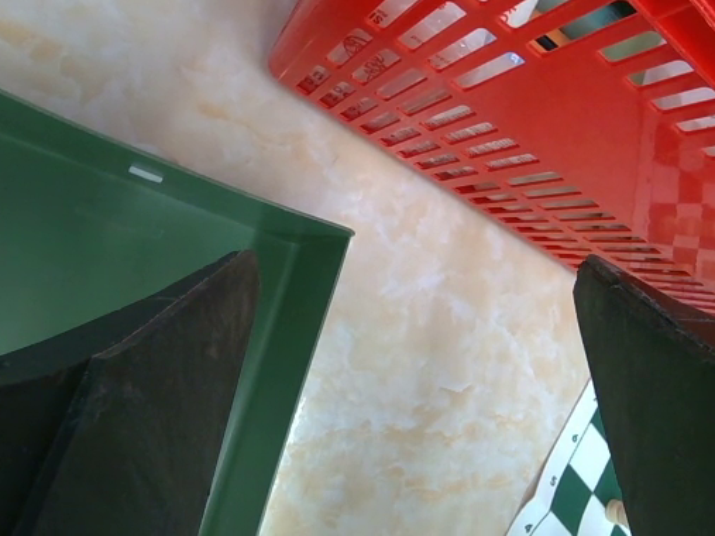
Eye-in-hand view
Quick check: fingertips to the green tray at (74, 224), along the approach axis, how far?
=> 71mm
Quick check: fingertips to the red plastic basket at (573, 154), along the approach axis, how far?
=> 98mm
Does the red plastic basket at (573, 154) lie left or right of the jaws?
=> right
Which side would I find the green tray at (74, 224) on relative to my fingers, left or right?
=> left
